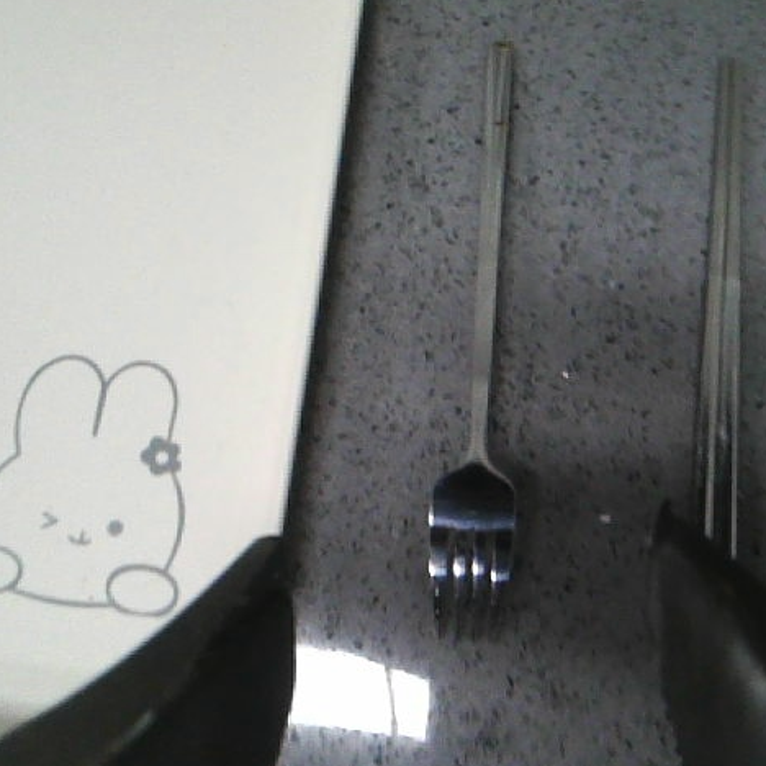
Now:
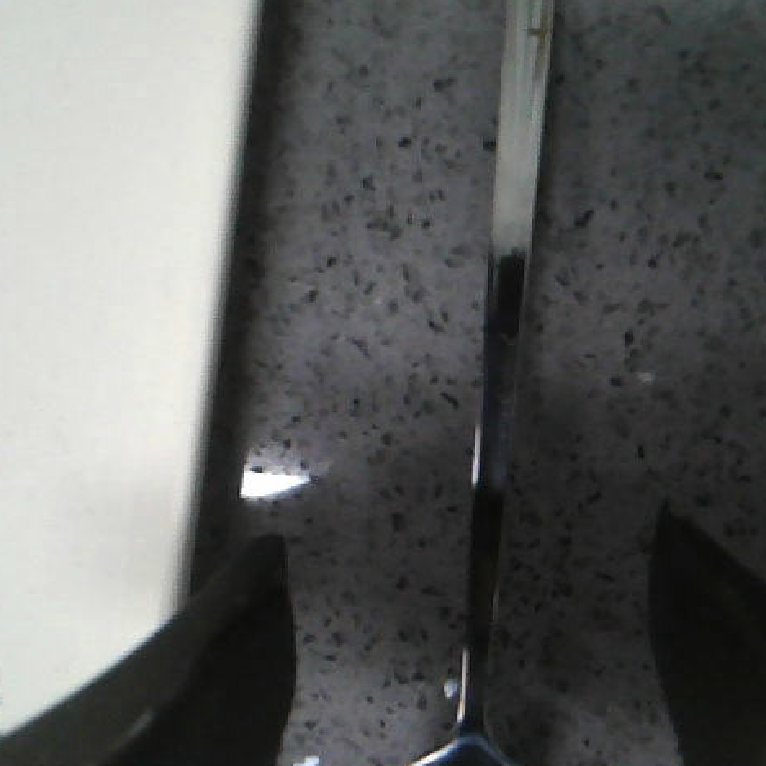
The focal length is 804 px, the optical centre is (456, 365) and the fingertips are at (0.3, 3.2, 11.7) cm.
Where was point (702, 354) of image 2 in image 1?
[605, 254]
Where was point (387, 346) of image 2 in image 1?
[421, 252]
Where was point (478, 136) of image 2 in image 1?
[472, 137]
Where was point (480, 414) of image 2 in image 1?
[477, 290]
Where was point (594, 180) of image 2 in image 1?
[538, 159]
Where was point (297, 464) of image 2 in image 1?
[368, 321]
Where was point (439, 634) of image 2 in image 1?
[455, 424]
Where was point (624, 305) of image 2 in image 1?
[559, 227]
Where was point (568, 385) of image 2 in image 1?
[528, 273]
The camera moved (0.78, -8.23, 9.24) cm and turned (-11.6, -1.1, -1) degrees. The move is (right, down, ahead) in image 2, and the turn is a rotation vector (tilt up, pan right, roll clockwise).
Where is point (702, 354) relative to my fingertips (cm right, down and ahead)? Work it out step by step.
In image 1: (605, 254)
Lens distortion: small
With the camera's turn undone = (605, 254) rotated by (11.6, 1.1, 1) degrees = (633, 83)
Disparity in y = 83 - 354 = -271 px
Pixels from centre = 83 - 365 = -282 px
Depth = (focal length × move down - pixels from centre × move ahead) / disparity = (804 × (-8.23) - (-282) × 9.24) / (-271) = (-6616.92 - (-2605.68)) / (-271) = -4011.24 / (-271) = 14.8 cm
Right of the camera = (x - centre x) × depth / focal length = (702 - 456) × 14.8 / 804 = 4.5 cm
Down from the camera = (y - centre y) × depth / focal length = (354 - 365) × 14.8 / 804 = -0.2 cm
From the fingertips = (right, down, depth) - fingertips = (4.5, -0.2, 14.8) - (0.3, 3.2, 11.7) = (4.2, -3.4, 3.1) cm
Would closing now pinch that exact spot? no
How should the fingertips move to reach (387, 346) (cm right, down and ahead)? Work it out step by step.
In image 1: (421, 252)
Lens distortion: small
With the camera's turn undone = (421, 252) rotated by (11.6, 1.1, 1) degrees = (439, 78)
Disparity in y = 78 - 346 = -268 px
Pixels from centre = 78 - 365 = -287 px
Depth = (focal length × move down - pixels from centre × move ahead) / disparity = (804 × (-8.23) - (-287) × 9.24) / (-268) = (-6616.92 - (-2651.88)) / (-268) = -3965.04 / (-268) = 14.8 cm
Right of the camera = (x - centre x) × depth / focal length = (387 - 456) × 14.8 / 804 = -1.3 cm
Down from the camera = (y - centre y) × depth / focal length = (346 - 365) × 14.8 / 804 = -0.3 cm
From the fingertips = (right, down, depth) - fingertips = (-1.3, -0.3, 14.8) - (0.3, 3.2, 11.7) = (-1.6, -3.5, 3.1) cm
Would closing now pinch that exact spot? no
